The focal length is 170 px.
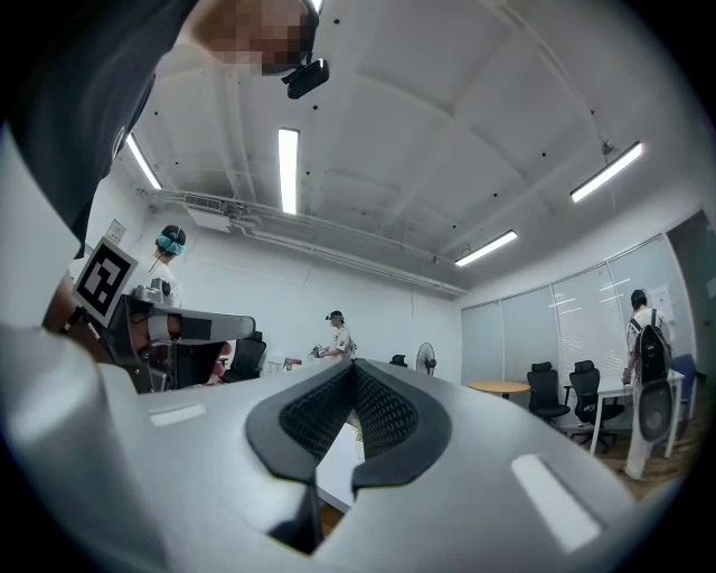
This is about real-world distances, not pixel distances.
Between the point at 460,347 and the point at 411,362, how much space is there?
165.3 cm

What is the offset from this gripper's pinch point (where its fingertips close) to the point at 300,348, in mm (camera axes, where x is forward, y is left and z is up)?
(2798, 1074, -1171)

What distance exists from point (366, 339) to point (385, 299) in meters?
1.013

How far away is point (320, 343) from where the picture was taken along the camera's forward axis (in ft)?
10.008

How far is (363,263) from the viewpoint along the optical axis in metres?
3.248

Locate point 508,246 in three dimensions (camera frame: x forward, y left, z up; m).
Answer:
(3.134, -3.511, 0.841)

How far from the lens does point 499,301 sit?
3158 millimetres

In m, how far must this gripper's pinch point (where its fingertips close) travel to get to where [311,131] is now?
3.008

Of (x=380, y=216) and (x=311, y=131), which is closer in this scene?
(x=311, y=131)

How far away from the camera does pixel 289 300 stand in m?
3.137

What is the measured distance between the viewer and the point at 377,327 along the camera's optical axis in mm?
3503

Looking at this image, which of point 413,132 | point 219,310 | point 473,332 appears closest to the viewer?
point 413,132

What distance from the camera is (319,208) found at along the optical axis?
11.368 ft

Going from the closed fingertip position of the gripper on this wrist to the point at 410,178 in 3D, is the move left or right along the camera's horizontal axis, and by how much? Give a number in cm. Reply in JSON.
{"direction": "right", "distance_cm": 88.6}

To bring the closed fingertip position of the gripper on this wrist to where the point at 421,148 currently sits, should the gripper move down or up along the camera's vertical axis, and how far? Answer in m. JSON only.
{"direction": "up", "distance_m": 2.049}

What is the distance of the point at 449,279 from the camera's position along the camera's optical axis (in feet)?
14.797

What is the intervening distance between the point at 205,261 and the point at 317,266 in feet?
8.062

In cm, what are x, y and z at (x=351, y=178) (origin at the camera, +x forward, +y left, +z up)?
(270.4, 12.3, 184.8)

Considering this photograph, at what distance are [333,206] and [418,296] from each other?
294.1 centimetres

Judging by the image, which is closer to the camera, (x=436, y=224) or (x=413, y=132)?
(x=413, y=132)

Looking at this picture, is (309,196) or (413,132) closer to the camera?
(413,132)

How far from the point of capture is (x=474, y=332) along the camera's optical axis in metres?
3.599

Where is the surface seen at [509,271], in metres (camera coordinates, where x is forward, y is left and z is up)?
(3.049, -3.409, 0.253)

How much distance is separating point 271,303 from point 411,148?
11.746 ft

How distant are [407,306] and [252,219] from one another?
3.820 meters

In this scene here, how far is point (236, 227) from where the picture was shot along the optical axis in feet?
10.080

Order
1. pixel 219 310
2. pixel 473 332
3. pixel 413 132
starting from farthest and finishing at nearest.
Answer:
pixel 473 332, pixel 219 310, pixel 413 132
